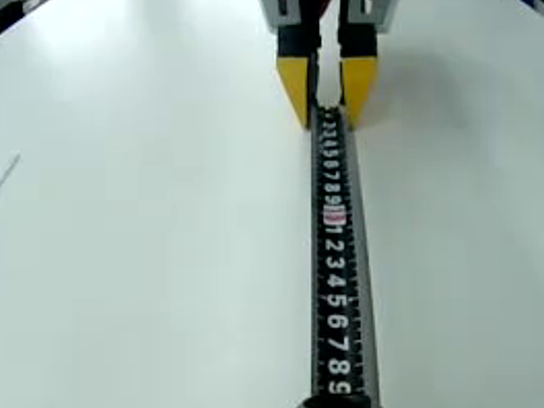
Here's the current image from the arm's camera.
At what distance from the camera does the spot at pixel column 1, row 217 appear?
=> 29.7 centimeters
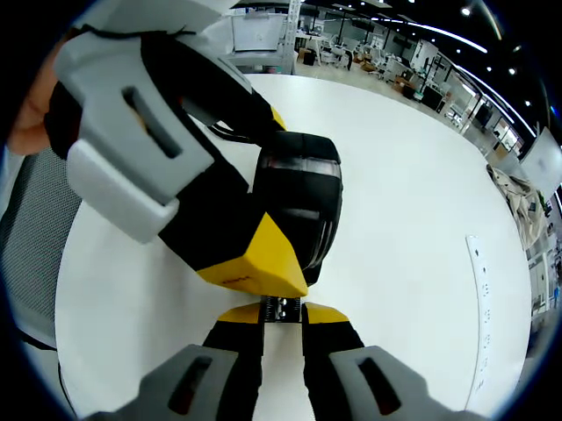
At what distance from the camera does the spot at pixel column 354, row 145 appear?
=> 23.5 centimeters
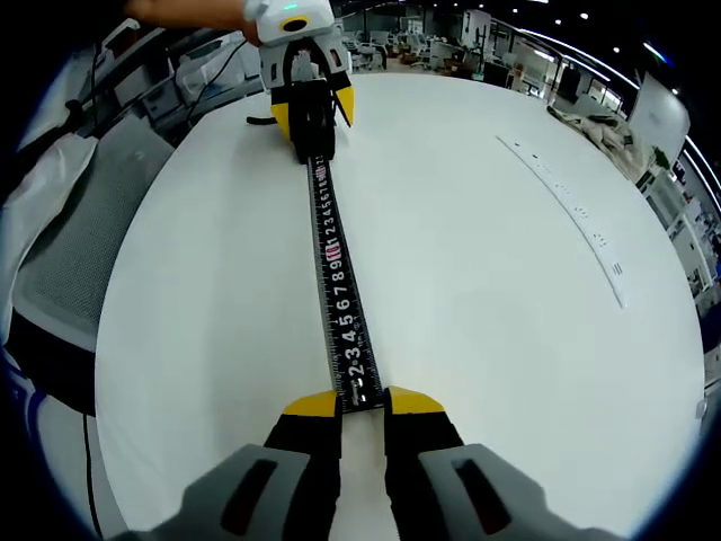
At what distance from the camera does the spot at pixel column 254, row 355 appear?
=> 13.9 centimeters
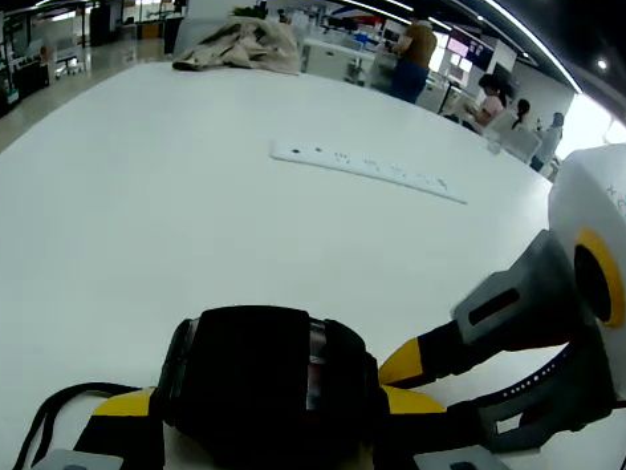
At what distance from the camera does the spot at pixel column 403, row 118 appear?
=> 64.7 centimeters
